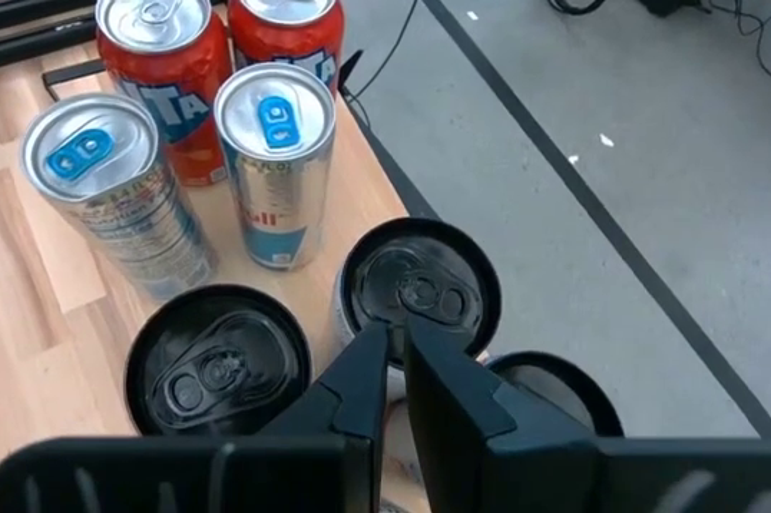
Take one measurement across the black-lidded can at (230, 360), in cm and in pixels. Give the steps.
Actual size ≈ 5.3 cm
Edges: (128, 360), (310, 360)
Size in pixels = 310 - 128 = 182 px
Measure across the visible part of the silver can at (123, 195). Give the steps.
Actual size ≈ 4.4 cm
Edges: (68, 221), (174, 173)
Size in pixels = sqrt((174 - 68)^2 + (221 - 173)^2) = 116 px
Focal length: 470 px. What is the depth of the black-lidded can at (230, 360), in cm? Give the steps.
Distance = focal length * actual size / size in pixels = 470 * 5.3 / 182 = 13.7 cm
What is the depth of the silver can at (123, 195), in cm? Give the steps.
Distance = focal length * actual size / size in pixels = 470 * 4.4 / 116 = 17.8 cm
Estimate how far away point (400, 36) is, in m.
1.774
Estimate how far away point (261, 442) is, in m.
0.036
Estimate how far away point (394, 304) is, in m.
0.154
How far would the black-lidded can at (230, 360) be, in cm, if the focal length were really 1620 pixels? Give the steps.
Distance = focal length * actual size / size in pixels = 1620 * 5.3 / 182 = 47.2 cm
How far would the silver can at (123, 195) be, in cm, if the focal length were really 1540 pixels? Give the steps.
Distance = focal length * actual size / size in pixels = 1540 * 4.4 / 116 = 58.4 cm
